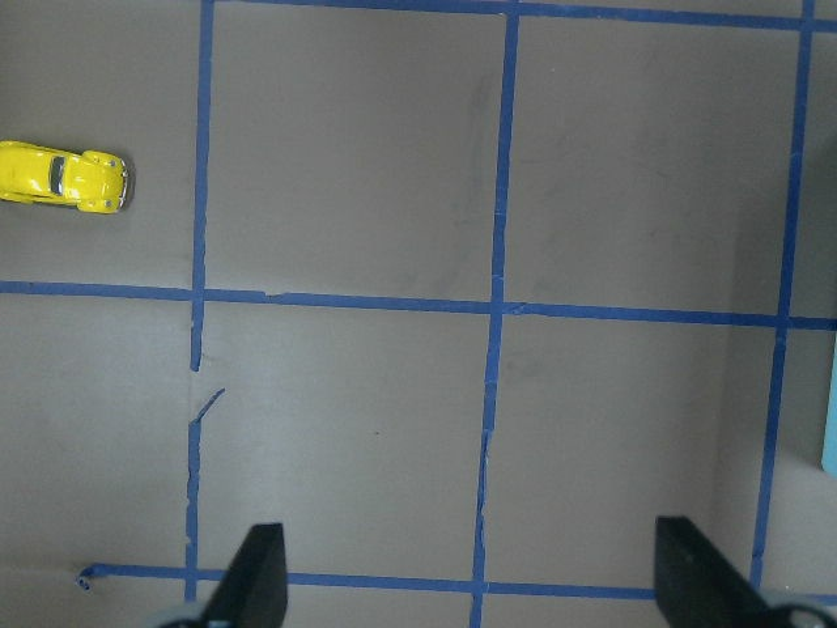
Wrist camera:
> Teleop check — nudging the hand 17 centimetres forward, would it still be short of the car?
[A] No
[B] Yes
B
> In the wrist view, how should the gripper be shifted to sit in line with the car?
[A] left by 27.1 centimetres and up by 13.1 centimetres
[B] right by 27.1 centimetres and down by 13.1 centimetres
[C] left by 27.1 centimetres and down by 13.1 centimetres
[D] right by 27.1 centimetres and up by 13.1 centimetres
A
